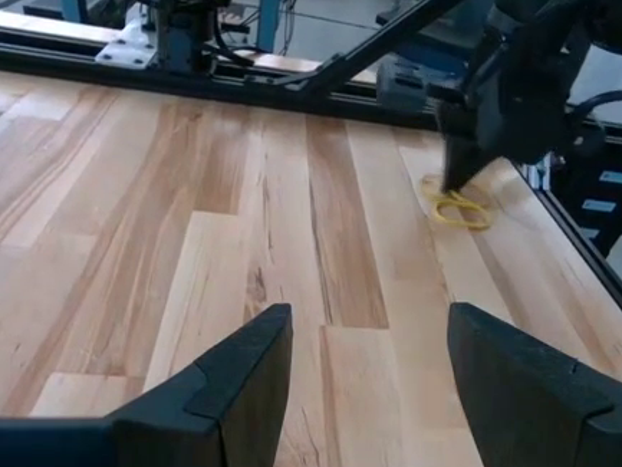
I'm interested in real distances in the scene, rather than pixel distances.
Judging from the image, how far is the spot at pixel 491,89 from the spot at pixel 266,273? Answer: About 8.0 inches apart.
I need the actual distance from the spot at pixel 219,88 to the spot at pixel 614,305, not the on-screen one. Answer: Straight line: 16.4 inches.
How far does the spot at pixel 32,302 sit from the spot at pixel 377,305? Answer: Approximately 7.8 inches.
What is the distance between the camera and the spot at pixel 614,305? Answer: The depth is 13.0 inches.
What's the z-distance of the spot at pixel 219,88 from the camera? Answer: I'd estimate 19.6 inches.
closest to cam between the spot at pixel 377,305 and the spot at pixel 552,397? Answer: The nearer one is the spot at pixel 552,397.
